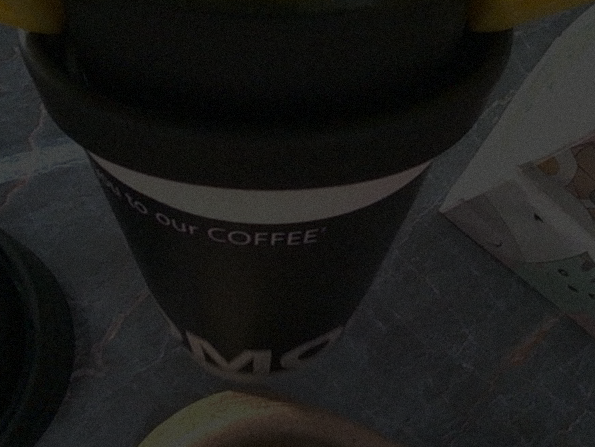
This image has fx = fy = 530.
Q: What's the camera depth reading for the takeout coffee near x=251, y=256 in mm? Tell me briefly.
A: The takeout coffee near x=251, y=256 sits about 95 mm away.
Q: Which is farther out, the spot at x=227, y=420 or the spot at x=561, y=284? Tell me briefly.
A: The spot at x=561, y=284 lies farther out.
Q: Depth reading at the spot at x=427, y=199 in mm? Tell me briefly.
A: Roughly 222 mm.
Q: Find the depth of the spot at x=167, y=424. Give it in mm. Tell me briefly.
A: It's 137 mm away.
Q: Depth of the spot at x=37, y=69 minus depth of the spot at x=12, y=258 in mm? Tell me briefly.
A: Roughly -71 mm.
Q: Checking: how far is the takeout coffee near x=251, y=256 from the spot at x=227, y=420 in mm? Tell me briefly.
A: Around 39 mm.
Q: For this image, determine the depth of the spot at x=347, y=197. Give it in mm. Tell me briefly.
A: Around 85 mm.
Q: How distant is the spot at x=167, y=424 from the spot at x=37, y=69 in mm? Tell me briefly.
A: It comes to 96 mm.
